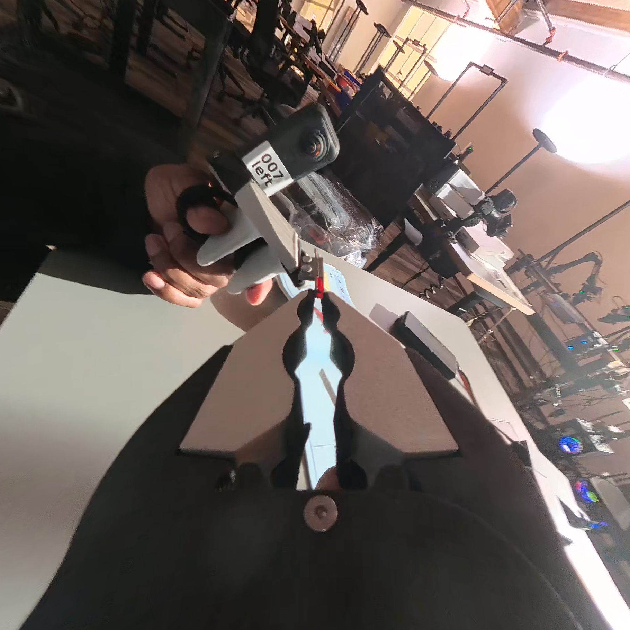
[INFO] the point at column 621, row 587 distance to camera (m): 1.74
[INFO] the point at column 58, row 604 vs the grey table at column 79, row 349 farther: grey table at column 79, row 349
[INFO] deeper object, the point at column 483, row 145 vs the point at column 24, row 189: point at column 483, row 145
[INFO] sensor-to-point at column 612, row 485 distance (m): 1.67
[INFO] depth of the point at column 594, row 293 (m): 2.78
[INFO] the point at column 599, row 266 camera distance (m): 2.69
